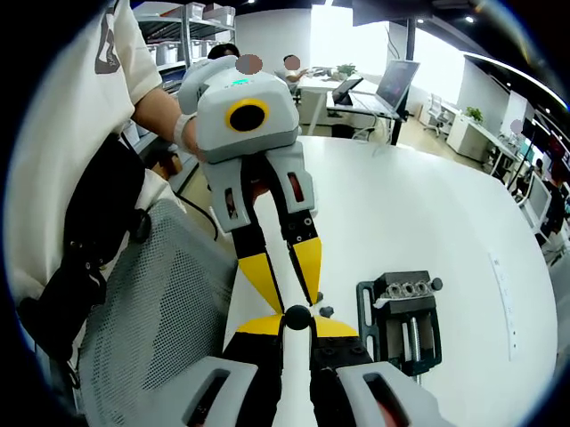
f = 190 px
1. depth of point [181, 125]
0.175m.
2. Depth reading at the vise at pixel [406, 312]?
0.189m.
3. how far is the vise at pixel [406, 312] from point [415, 316] in real life
0.021m.
4. How far into the scene is the stopper at pixel [297, 318], counting from the camera?
0.116m.
5. What distance separates point [280, 269] from the camera?
0.281m.
